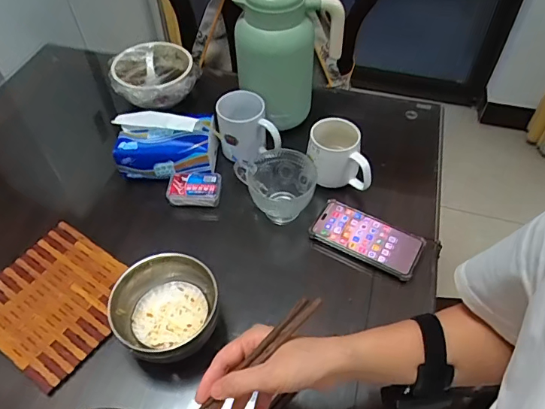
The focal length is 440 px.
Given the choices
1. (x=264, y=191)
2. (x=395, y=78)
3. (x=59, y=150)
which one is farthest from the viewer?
(x=395, y=78)

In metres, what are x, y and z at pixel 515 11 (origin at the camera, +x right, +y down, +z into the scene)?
(0.961, -0.763, 1.722)

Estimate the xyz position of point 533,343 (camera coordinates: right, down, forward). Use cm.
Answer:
(16.3, 8.7, 27.2)

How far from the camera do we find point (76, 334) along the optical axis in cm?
60.6

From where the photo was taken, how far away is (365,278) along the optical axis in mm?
684

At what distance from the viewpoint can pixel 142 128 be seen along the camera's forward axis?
0.756m

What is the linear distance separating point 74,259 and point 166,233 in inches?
5.70

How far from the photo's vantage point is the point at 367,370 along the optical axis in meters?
0.417

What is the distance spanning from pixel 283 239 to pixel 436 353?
0.342m

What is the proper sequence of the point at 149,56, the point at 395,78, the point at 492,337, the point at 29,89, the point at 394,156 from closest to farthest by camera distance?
the point at 492,337, the point at 149,56, the point at 394,156, the point at 29,89, the point at 395,78

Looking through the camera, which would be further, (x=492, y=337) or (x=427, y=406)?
(x=427, y=406)

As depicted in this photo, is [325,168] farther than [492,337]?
Yes

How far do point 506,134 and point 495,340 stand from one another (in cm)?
184.3

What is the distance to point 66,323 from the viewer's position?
2.025 feet

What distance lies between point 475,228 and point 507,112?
2.022ft

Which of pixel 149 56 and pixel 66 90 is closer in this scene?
pixel 149 56

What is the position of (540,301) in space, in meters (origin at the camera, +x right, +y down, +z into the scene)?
(0.170, 0.061, 0.276)

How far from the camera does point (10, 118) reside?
1.591 meters

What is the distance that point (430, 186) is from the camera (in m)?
1.240

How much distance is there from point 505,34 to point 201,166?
1.629 meters

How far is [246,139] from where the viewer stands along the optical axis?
2.549 feet

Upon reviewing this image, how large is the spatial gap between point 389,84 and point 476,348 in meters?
2.135

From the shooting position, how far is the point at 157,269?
0.593 meters
